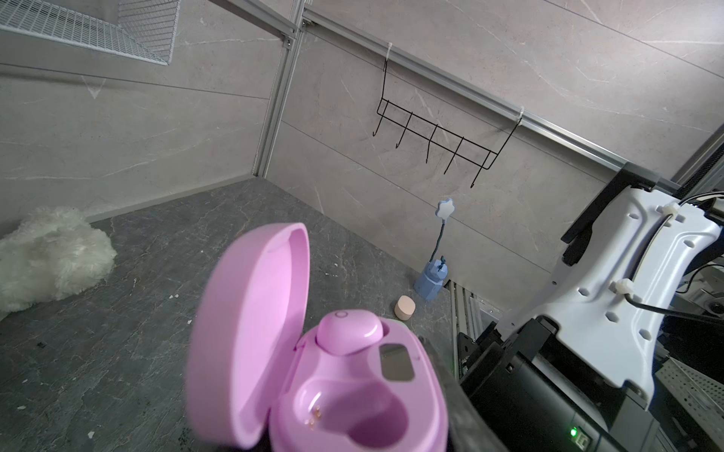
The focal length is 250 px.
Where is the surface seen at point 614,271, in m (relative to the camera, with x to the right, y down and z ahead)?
(0.181, 0.039, 0.180)

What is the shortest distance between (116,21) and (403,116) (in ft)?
1.951

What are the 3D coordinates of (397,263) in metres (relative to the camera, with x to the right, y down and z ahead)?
(0.109, 0.141, 0.768)

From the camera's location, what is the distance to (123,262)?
0.410m

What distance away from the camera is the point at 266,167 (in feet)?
2.909

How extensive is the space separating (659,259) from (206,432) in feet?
0.912

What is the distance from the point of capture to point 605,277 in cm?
18.0

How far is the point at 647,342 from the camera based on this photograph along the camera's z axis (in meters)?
0.154

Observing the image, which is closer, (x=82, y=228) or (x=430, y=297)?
(x=82, y=228)

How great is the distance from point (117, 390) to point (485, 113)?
2.719 ft

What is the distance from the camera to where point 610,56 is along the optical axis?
0.563 metres

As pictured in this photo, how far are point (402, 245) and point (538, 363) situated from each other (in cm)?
69.0

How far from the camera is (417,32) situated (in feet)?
2.148

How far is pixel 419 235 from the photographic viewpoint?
0.810 m

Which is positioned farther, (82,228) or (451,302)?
(451,302)

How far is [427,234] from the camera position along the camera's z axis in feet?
2.626

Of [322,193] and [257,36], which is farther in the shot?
[322,193]

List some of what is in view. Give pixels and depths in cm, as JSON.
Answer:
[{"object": "open case", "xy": [353, 394], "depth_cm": 6.3}]
